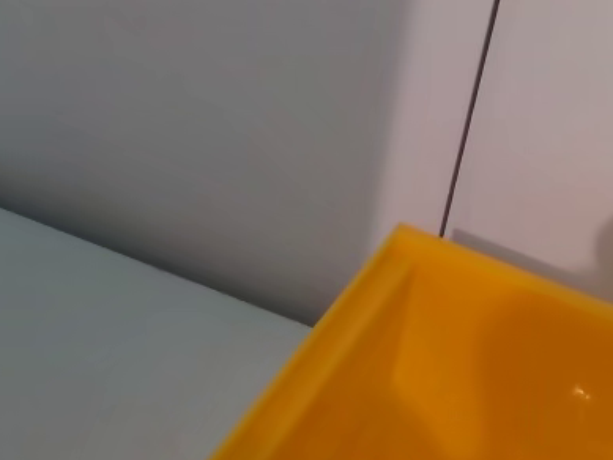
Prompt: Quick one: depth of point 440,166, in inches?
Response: Approx. 15.1 inches

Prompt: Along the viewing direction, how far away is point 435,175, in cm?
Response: Approx. 38.8 centimetres

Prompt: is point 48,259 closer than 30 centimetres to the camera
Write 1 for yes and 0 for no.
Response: 0

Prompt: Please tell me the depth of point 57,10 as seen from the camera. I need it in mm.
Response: Approx. 426 millimetres

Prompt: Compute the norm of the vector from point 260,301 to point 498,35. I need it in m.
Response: Approx. 0.179 metres

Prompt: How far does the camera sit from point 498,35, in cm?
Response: Approx. 34.4 centimetres

